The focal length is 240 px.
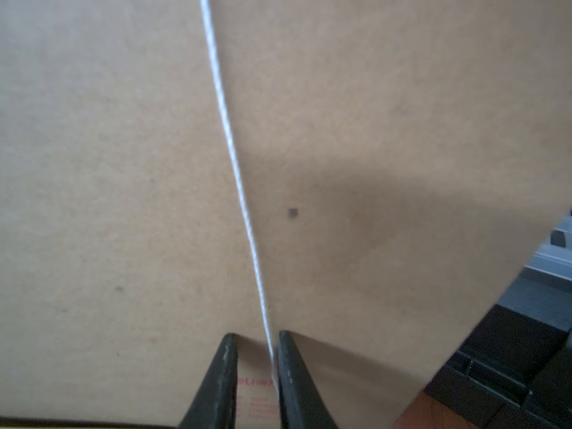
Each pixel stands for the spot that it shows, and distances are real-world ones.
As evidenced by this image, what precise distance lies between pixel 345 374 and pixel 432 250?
7.0cm

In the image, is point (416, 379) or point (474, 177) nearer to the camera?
point (474, 177)

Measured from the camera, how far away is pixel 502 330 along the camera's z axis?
0.187 m

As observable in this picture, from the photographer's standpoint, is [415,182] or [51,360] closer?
[415,182]

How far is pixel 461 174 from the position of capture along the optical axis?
68 mm

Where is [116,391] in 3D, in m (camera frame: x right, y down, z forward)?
(-0.084, 0.082, 0.111)

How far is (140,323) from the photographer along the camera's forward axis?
8.5cm

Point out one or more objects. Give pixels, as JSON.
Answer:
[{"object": "white string", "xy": [237, 167]}]

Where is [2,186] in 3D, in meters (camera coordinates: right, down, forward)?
(-0.074, -0.007, 0.054)

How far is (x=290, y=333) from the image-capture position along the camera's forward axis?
0.314 feet

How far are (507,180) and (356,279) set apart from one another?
47mm

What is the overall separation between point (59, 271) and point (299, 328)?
0.280 feet

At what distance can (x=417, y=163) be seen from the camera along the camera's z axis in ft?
0.213

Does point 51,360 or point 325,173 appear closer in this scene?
point 325,173

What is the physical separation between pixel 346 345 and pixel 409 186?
0.222 ft

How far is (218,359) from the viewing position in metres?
0.077

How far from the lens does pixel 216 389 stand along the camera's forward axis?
66 mm

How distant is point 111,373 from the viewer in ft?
0.335
